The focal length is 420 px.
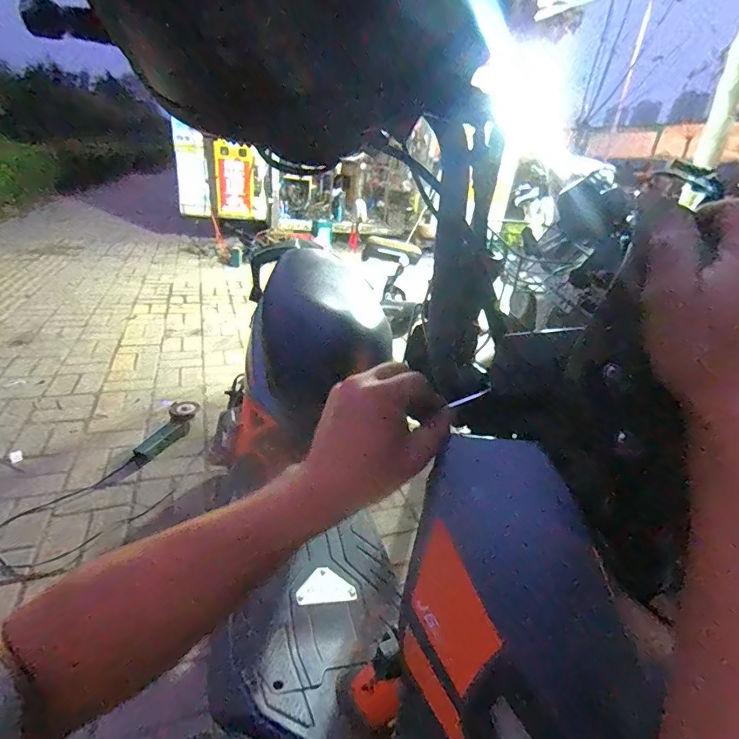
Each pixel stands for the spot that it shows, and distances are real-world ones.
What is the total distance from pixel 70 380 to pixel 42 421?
1.031 feet

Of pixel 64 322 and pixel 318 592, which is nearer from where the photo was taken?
pixel 318 592

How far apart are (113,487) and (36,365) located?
37.49 inches

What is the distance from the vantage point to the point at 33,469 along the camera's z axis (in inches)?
51.39

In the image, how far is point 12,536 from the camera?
1092 mm

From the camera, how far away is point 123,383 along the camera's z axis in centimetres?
177.1

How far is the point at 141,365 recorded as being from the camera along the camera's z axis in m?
1.89

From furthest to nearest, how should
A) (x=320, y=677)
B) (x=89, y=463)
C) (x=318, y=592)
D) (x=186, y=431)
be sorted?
(x=186, y=431) > (x=89, y=463) > (x=318, y=592) > (x=320, y=677)

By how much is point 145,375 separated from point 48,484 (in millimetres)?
655

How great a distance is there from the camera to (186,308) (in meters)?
2.59

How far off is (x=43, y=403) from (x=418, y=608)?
72.13 inches

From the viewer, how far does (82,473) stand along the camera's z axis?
1.29 metres

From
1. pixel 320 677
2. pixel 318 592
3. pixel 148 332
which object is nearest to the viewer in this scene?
pixel 320 677

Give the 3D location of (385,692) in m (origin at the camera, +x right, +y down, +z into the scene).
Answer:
(0.020, 0.395, 0.513)

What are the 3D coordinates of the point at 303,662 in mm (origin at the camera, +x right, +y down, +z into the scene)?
(-93, 413, 593)

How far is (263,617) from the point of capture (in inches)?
24.81

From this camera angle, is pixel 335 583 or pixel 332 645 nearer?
pixel 332 645

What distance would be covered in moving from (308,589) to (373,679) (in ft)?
0.66

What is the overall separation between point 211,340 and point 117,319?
0.58 m

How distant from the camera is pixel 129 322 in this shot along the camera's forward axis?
7.611ft

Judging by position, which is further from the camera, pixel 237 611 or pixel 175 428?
pixel 175 428

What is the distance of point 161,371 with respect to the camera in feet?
6.13

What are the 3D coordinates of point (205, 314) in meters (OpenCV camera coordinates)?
(-1.008, -0.341, 2.585)
